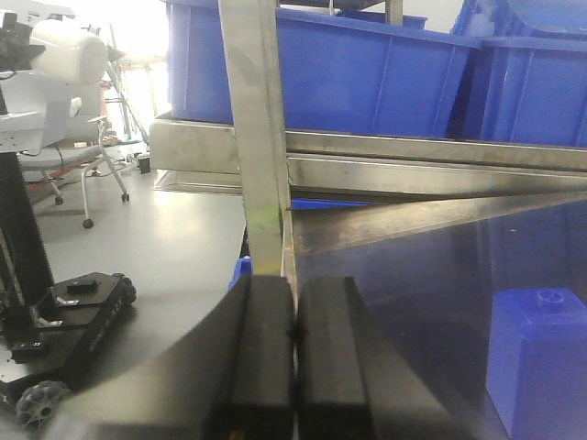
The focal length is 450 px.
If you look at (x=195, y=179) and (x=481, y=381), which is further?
(x=195, y=179)

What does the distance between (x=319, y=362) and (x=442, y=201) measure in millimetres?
564

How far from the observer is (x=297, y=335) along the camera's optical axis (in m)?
0.094

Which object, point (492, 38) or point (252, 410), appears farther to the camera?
point (492, 38)

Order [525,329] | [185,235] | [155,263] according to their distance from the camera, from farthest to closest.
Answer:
[185,235] → [155,263] → [525,329]

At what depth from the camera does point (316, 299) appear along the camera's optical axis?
3.96 inches

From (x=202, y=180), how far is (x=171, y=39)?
0.644 ft

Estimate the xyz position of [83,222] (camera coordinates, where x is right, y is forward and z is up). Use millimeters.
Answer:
(-1075, 2488, -122)

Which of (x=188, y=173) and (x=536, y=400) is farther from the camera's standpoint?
(x=188, y=173)

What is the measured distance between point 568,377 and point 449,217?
334 mm

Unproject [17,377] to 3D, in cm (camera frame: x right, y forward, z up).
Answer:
(-75.5, 131.8, -51.0)

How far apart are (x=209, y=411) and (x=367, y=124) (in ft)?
2.182

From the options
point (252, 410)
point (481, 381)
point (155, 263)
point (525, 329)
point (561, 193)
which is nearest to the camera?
point (252, 410)

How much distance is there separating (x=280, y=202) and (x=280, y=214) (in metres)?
0.016

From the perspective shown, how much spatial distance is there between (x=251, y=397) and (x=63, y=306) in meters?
1.691

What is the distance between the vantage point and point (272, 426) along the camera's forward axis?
0.243 feet

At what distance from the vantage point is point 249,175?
0.585m

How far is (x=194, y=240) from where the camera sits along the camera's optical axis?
228.1cm

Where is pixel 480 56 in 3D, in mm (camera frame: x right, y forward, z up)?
(296, 682, 214)

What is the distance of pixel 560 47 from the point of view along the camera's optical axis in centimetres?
61.5

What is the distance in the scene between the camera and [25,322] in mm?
1499

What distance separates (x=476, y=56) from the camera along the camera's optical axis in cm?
68.6

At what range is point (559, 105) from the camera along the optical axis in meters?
0.649
